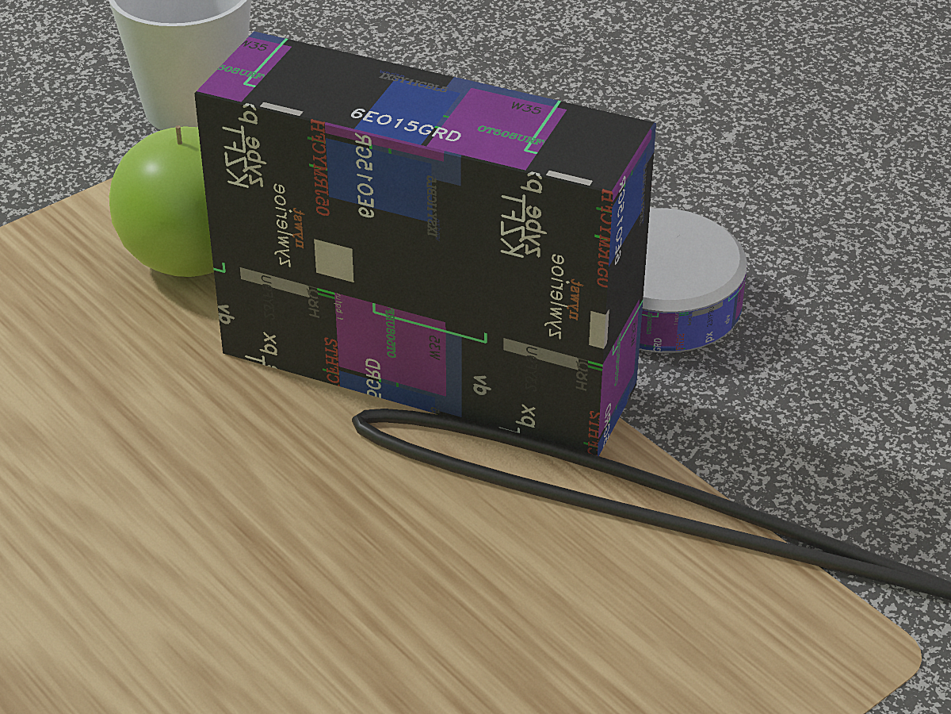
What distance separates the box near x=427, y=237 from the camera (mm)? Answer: 875 mm
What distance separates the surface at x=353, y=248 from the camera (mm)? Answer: 897 mm
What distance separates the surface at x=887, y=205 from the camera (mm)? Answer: 1078 mm
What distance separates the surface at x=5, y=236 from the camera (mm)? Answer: 1053 mm
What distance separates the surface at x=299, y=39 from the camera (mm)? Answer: 1210 mm
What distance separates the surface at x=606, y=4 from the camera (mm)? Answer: 1243 mm
